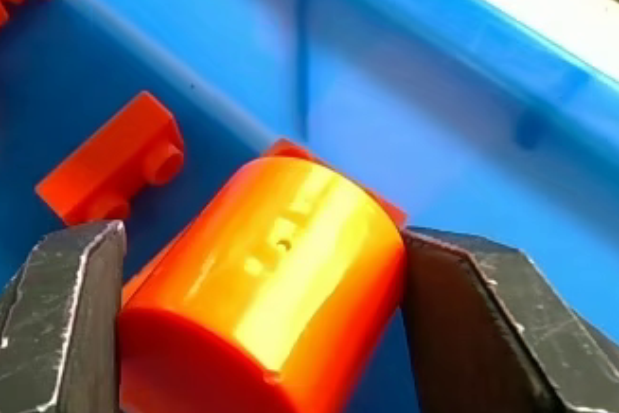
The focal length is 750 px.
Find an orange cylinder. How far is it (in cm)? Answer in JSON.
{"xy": [262, 300], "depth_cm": 8.8}
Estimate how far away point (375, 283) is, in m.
0.098
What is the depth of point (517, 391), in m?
0.067
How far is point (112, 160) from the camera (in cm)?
15.6
